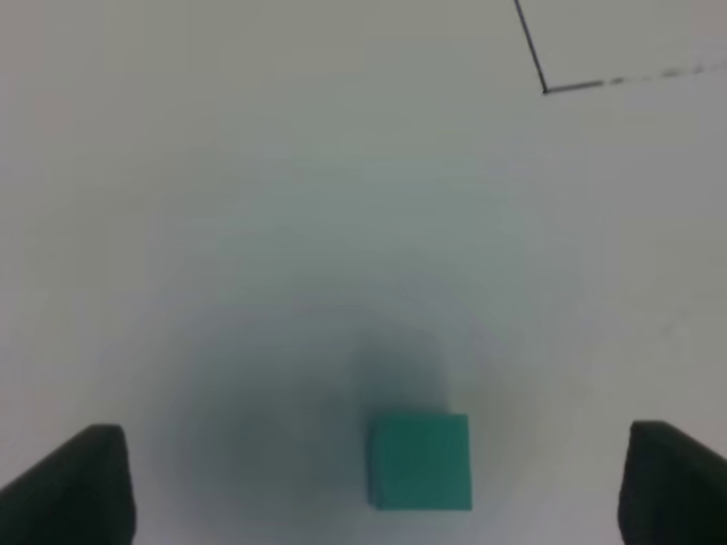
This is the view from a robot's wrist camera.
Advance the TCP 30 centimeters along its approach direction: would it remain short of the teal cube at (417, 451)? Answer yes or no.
no
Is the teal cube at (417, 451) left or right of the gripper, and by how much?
1.7 centimeters to the right, approximately.
